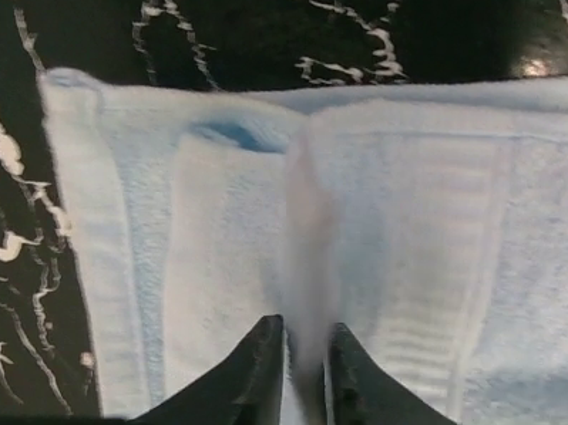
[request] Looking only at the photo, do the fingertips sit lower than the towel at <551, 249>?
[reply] Yes
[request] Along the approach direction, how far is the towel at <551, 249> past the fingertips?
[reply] 0.016 metres
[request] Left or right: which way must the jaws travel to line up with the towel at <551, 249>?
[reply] Right
